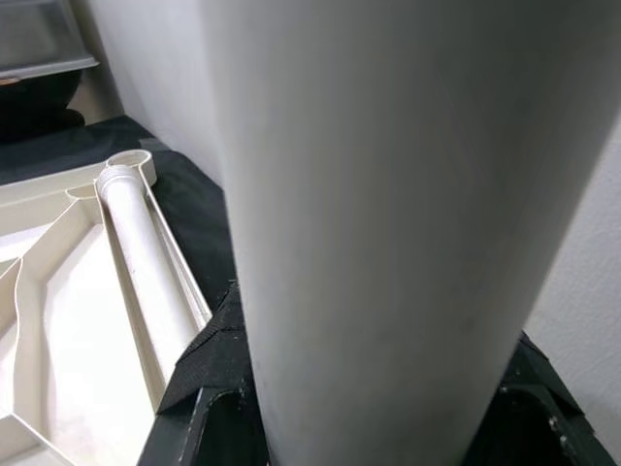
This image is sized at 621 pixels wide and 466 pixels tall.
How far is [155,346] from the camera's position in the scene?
269mm

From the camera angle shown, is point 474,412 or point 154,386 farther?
point 154,386

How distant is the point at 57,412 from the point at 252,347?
0.26 metres

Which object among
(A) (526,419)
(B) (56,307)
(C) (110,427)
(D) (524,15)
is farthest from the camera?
(B) (56,307)

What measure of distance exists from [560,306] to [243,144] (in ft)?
0.84

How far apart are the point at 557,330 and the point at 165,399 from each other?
0.860ft

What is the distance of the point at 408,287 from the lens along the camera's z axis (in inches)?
2.05

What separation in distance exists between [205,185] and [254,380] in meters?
0.46

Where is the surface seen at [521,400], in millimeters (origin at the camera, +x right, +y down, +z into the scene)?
(32, 26, 61)

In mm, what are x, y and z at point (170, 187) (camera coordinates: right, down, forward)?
(-180, -54, 493)

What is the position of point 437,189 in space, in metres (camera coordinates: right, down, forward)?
(0.015, -0.005, 0.047)

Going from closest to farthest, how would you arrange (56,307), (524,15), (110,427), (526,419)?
(524,15) < (526,419) < (110,427) < (56,307)

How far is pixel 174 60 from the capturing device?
46.7cm

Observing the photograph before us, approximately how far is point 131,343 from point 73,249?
15.8cm

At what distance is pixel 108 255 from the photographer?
14.71 inches

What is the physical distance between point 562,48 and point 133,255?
351mm

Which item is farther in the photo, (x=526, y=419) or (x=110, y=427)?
(x=110, y=427)

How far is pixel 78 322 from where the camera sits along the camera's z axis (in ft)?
1.01

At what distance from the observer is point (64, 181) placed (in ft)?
1.44

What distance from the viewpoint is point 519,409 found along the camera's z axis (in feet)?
0.20

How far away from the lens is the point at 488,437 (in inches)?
2.47

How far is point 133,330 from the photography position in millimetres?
279

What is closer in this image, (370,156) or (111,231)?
(370,156)
